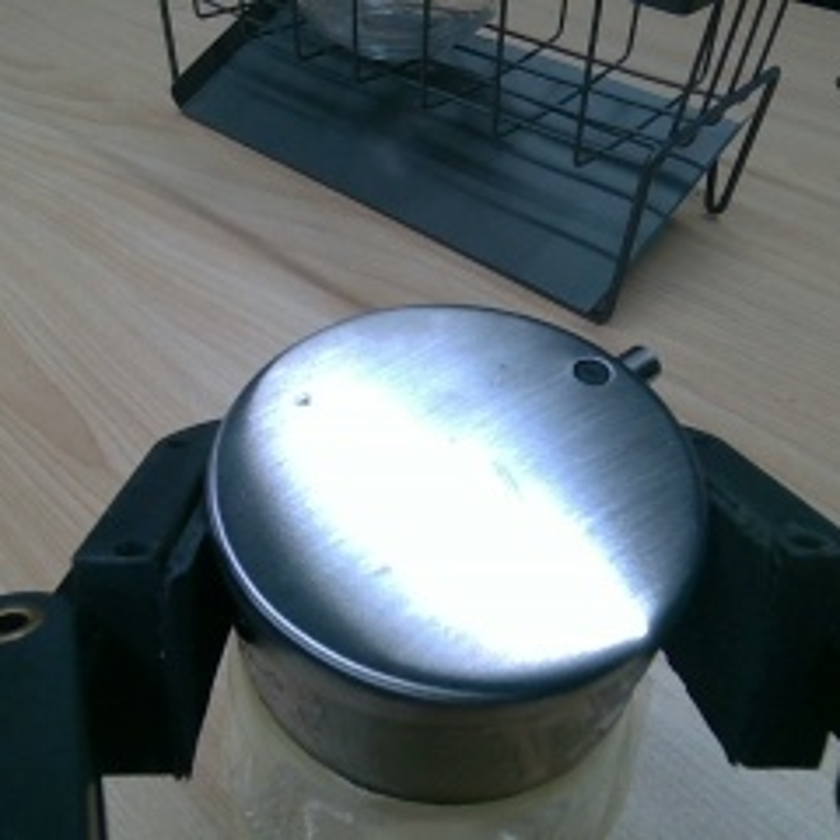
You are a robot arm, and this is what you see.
Input: Before I do anything, I need to know how wide the shiny steel lid seen at <460, 491> is.
[A] 45 millimeters [B] 21 millimeters
Output: A
Input: Need depth of the rack seen at <530, 145> from the camera.
[A] 487 millimeters [B] 174 millimeters [C] 815 millimeters [D] 291 millimeters
Output: D
Input: Say the depth of the shiny steel lid seen at <460, 491>.
[A] 240 millimeters [B] 160 millimeters [C] 106 millimeters [D] 71 millimeters
Output: D
Input: If you measured straight from the rack seen at <530, 145> to the shiny steel lid seen at <460, 491> with a ruler, what would you get?
[A] 254 millimeters [B] 124 millimeters
Output: A
